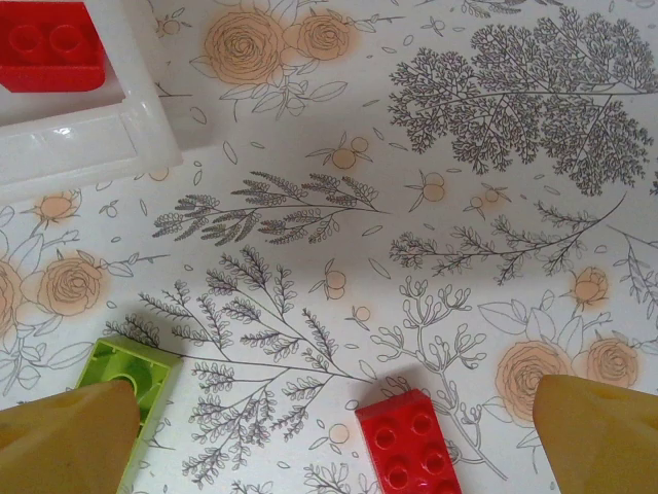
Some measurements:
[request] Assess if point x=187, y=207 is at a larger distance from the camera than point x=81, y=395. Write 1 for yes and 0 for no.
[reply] 1
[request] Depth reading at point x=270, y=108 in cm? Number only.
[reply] 20.1
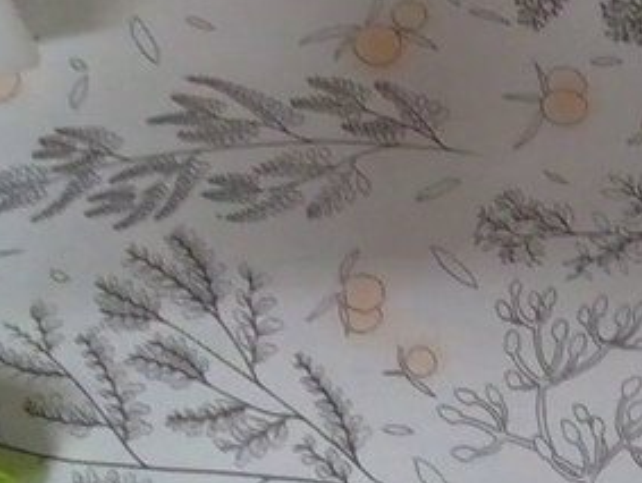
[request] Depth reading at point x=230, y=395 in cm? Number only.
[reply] 20.4
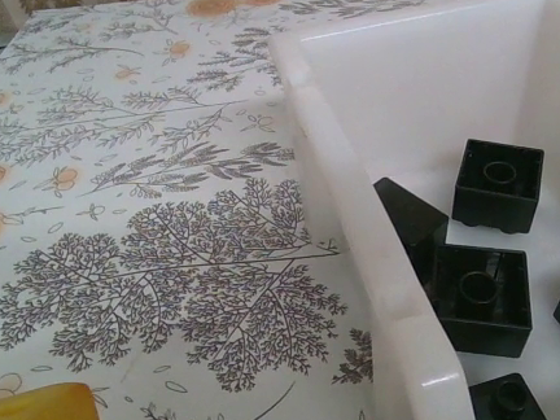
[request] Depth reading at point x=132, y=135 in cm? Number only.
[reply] 29.3
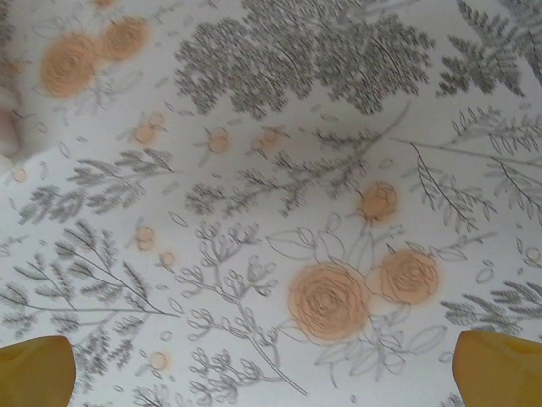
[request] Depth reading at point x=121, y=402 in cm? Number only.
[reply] 20.4
